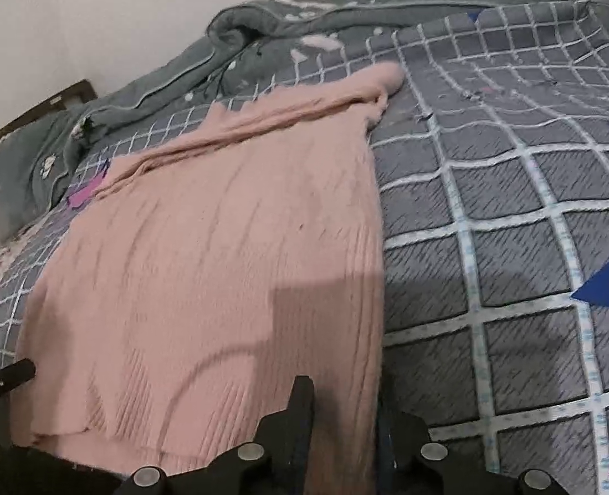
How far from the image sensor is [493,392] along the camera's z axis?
0.297 feet

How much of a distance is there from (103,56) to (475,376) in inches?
58.82

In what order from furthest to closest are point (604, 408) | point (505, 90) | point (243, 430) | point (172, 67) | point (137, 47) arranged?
point (137, 47), point (172, 67), point (505, 90), point (243, 430), point (604, 408)

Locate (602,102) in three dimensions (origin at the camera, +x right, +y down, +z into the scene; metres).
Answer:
(0.220, -0.126, 0.172)

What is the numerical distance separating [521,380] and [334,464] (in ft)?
0.217

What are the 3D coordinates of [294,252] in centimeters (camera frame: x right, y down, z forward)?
(-0.4, 0.2, 15.3)

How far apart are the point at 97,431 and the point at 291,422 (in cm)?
12.1

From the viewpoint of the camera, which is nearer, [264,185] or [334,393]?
[334,393]

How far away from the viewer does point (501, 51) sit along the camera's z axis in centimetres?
38.5

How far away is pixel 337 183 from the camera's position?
17.5 cm

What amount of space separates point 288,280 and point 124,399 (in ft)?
0.333

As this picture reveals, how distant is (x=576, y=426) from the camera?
0.069 meters

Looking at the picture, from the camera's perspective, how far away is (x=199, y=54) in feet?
2.040

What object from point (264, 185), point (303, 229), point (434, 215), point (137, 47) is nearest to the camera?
point (434, 215)

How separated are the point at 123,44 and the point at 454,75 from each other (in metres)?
1.210

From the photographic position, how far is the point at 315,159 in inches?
7.99

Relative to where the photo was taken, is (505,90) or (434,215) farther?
(505,90)

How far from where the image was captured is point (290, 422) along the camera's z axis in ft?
0.277

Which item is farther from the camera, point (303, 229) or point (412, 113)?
point (412, 113)

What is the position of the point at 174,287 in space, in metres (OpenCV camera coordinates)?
(-0.071, 0.020, 0.178)

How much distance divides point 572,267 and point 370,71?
319 millimetres

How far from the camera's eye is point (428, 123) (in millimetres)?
188

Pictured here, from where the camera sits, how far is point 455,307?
111 millimetres
